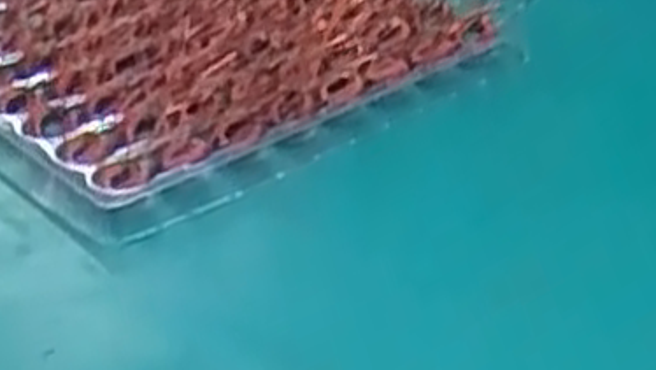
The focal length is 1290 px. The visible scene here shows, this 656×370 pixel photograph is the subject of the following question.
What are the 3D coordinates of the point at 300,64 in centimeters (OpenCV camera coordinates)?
(-1.5, -6.6, 70.5)

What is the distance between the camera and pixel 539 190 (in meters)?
0.669

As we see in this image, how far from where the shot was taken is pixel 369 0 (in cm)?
76.8

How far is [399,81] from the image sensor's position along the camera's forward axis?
71.0 centimetres

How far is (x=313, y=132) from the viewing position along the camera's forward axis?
2.186 ft

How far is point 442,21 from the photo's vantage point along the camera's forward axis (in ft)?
2.445

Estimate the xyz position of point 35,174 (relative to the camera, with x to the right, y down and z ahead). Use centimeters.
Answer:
(-14.4, -0.5, 64.0)

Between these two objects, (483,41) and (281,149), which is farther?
(483,41)

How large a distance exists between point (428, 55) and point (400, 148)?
0.074 m

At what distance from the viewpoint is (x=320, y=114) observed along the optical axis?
0.672m

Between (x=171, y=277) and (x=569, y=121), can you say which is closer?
(x=171, y=277)

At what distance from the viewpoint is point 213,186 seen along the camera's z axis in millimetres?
628

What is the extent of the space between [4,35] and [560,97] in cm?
32.1

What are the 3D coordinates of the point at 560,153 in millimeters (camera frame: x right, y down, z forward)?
(125, -17, 692)

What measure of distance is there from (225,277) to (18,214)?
112mm

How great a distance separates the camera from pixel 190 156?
25.03 inches

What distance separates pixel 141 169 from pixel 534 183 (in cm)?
20.4

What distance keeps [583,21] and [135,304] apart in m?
0.338

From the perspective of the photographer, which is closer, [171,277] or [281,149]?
[171,277]

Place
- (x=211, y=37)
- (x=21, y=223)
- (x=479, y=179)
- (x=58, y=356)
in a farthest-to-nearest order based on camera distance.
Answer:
(x=211, y=37)
(x=479, y=179)
(x=21, y=223)
(x=58, y=356)

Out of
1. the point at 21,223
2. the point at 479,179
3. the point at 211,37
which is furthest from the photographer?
the point at 211,37

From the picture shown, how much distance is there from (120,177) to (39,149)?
0.184 ft

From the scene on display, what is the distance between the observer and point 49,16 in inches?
29.99
